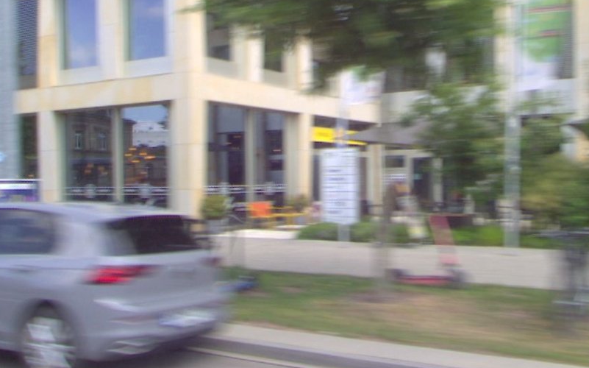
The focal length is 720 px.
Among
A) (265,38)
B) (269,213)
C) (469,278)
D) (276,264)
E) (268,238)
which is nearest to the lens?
(265,38)

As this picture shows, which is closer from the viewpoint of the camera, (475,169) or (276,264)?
(276,264)

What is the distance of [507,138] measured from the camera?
15687 millimetres

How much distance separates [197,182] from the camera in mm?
19390

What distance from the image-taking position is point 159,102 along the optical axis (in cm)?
2019

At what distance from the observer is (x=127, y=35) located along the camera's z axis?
2095 cm

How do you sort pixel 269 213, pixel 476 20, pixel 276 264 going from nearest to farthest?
pixel 476 20, pixel 276 264, pixel 269 213

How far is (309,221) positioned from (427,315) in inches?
504

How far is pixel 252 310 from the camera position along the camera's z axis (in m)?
8.85

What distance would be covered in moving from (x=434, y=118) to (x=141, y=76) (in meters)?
8.30

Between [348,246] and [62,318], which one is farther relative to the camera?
[348,246]

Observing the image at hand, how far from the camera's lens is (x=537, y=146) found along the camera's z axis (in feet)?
51.5

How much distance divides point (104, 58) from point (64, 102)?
6.09 feet

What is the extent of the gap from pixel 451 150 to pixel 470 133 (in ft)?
2.51

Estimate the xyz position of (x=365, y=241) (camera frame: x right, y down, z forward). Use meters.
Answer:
(1.63, 1.24, 16.27)

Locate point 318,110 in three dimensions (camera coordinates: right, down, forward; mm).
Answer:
(818, -2371, 24455)

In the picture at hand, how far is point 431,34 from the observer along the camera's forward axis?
9094mm

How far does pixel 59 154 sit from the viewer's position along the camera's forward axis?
2241 centimetres

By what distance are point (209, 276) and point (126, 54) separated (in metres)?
15.6

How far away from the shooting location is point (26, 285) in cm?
600

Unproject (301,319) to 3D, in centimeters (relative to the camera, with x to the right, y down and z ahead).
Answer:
(9, 151, 830)

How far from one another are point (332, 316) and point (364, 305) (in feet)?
1.73

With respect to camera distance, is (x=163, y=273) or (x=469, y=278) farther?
(x=469, y=278)
